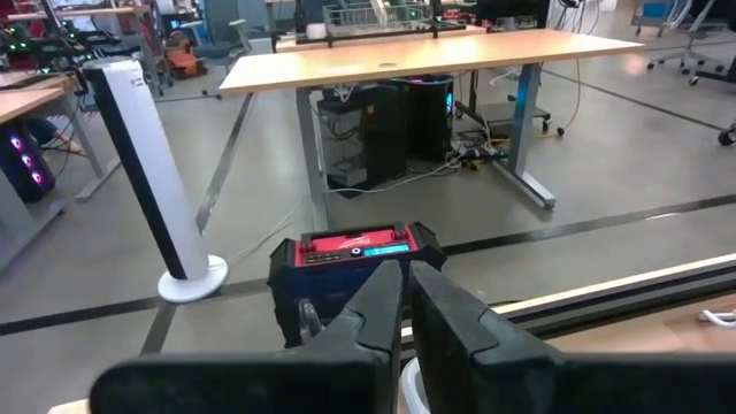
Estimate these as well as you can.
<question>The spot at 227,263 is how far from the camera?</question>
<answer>1.76m</answer>
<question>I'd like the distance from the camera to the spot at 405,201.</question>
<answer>2.13m</answer>
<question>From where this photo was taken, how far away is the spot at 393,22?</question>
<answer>2.09m</answer>
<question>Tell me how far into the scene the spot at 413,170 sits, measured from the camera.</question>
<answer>2.40m</answer>
